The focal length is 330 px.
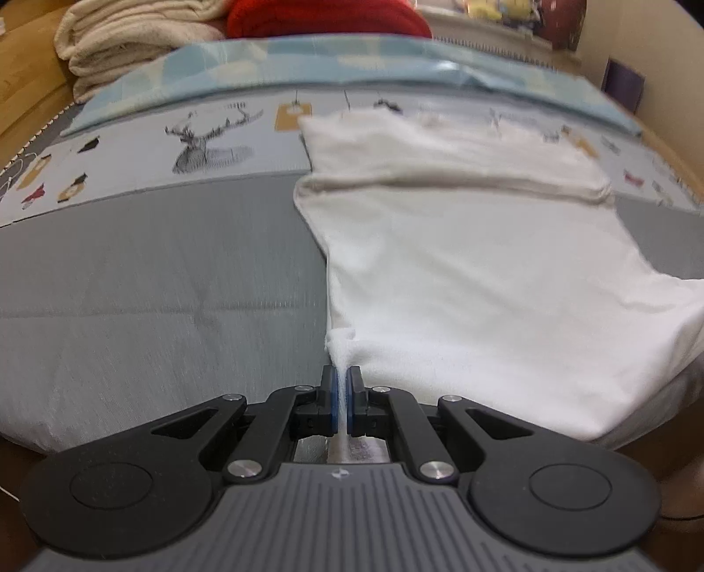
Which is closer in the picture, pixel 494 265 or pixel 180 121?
pixel 494 265

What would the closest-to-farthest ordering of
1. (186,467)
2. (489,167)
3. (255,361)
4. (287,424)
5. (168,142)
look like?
(186,467) → (287,424) → (255,361) → (489,167) → (168,142)

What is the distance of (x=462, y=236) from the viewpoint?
327 millimetres

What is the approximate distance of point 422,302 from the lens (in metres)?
0.28

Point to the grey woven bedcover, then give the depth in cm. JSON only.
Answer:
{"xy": [154, 286], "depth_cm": 28.8}

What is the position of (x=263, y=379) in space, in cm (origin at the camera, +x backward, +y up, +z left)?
(-23.6, -6.4, 6.0)

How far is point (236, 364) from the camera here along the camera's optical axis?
243mm

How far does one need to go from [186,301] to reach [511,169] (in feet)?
1.43

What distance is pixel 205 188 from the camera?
0.38m

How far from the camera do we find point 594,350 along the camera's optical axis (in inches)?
9.63

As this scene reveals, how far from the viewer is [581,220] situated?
14.33 inches

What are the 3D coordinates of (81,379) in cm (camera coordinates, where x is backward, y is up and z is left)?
(-22.4, -7.9, 24.1)

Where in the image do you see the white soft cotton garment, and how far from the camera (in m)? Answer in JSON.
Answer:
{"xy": [462, 273], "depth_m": 0.297}

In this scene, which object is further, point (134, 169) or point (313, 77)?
point (313, 77)

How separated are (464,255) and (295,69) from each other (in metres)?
0.64

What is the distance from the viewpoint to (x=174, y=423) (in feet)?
0.25

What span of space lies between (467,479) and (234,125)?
589mm

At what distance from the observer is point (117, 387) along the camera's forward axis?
22.4cm

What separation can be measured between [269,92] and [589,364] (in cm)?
72.1
